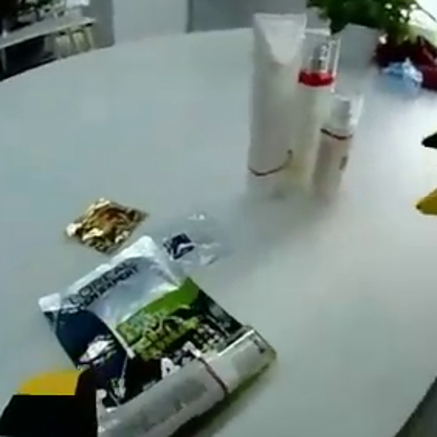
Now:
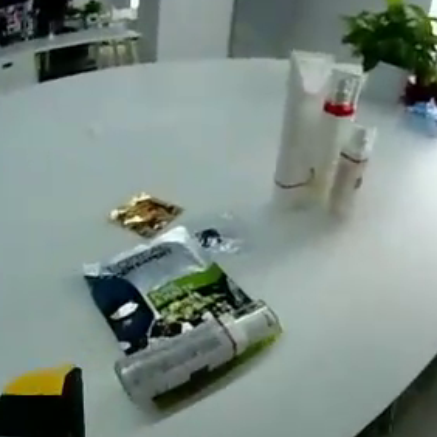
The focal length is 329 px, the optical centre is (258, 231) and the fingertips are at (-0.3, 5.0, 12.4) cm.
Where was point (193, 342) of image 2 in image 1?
[174, 389]
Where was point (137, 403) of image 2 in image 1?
out of view
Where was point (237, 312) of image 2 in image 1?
[222, 338]
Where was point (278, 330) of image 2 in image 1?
[271, 356]
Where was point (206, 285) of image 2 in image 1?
[183, 308]
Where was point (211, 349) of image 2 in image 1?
[196, 397]
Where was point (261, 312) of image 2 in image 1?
[248, 337]
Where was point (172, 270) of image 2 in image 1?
[142, 293]
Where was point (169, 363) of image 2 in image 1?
[150, 420]
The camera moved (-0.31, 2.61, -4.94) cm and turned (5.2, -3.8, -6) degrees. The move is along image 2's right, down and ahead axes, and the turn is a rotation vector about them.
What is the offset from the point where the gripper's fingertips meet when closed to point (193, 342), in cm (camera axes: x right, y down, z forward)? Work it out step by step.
In image 1: (174, 389)
Lens distortion: too large to triangulate
Estimated depth ~ 21.2 cm
Right of the camera ~ -4.5 cm
Down from the camera ~ 7.6 cm
From the fingertips = (right, down, depth) - fingertips = (-4.5, 7.6, 21.2) - (-0.3, 5.0, 12.4) = (-4.2, 2.6, 8.8) cm
Would closing now pinch that exact spot? no
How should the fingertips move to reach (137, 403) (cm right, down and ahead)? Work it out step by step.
In image 1: out of view, so can't triangulate
Estimated depth ~ 19.7 cm
Right of the camera ~ -8.6 cm
Down from the camera ~ 12.2 cm
From the fingertips = (right, down, depth) - fingertips = (-8.6, 12.2, 19.7) - (-0.3, 5.0, 12.4) = (-8.3, 7.2, 7.3) cm
Would closing now pinch that exact spot? no
